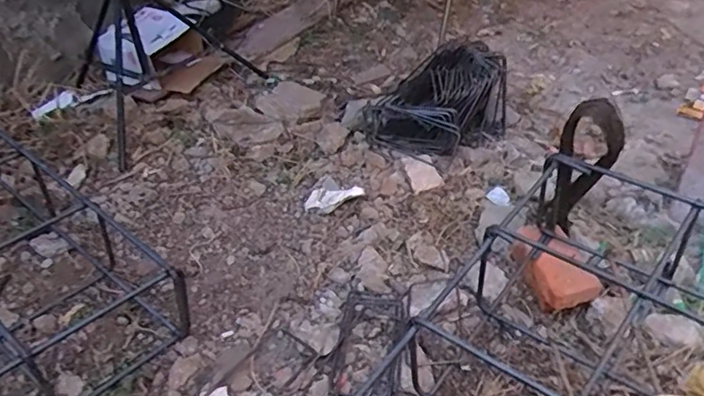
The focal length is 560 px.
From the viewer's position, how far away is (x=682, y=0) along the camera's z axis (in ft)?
6.292

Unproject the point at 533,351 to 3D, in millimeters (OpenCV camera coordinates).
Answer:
(290, 247, 901)

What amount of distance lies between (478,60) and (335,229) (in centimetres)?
57.6

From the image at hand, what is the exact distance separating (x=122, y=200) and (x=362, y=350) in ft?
2.072

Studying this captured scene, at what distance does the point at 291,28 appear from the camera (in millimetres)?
2044

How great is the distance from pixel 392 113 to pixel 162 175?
561 millimetres

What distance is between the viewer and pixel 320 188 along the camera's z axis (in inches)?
49.32

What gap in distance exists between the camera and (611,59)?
166.9 centimetres

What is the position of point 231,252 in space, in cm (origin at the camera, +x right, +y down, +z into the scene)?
(-23.4, 10.5, 109.3)

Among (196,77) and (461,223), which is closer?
(461,223)

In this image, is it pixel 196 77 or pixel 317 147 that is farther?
pixel 196 77

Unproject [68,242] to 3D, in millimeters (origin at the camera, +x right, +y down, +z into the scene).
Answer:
(-530, 82, 1051)

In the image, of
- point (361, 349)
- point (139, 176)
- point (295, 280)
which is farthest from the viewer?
point (139, 176)

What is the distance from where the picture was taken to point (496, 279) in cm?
100.8

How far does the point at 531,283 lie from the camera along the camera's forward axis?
101.3cm

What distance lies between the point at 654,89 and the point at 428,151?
715 mm

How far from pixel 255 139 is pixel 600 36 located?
1.154 meters

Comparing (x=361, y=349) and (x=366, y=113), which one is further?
(x=366, y=113)

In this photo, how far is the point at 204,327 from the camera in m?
0.943

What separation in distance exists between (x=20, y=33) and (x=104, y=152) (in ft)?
2.118

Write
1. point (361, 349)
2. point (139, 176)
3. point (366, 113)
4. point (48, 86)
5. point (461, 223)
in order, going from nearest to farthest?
point (361, 349) < point (461, 223) < point (139, 176) < point (366, 113) < point (48, 86)

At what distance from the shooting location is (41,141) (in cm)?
140.1

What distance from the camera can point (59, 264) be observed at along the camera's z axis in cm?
102.4
